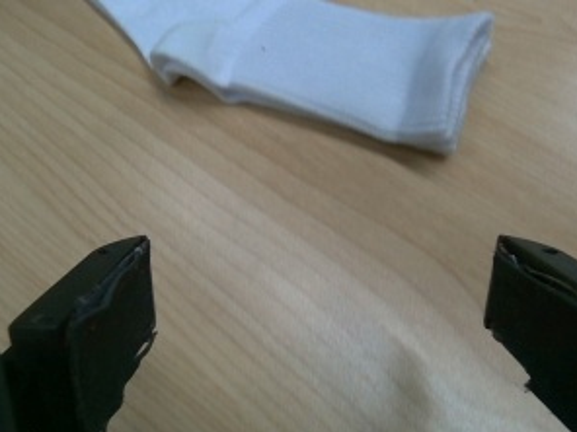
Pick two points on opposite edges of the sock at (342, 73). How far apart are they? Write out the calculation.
True span ~ 14.7 cm
Edges: (144, 57), (471, 84)
Span in pixels = sqrt((471 - 144)**2 + (84 - 57)**2) = 328 px
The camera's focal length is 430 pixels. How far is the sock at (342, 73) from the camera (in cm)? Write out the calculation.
Distance = focal length * true span / span in pixels = 430 * 14.7 / 328 = 19.3 cm
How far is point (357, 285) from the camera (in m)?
0.156
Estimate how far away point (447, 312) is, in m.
0.150
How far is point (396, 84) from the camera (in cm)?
19.1
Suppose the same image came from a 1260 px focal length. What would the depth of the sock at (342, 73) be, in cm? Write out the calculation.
Distance = focal length * true span / span in pixels = 1260 * 14.7 / 328 = 56.5 cm
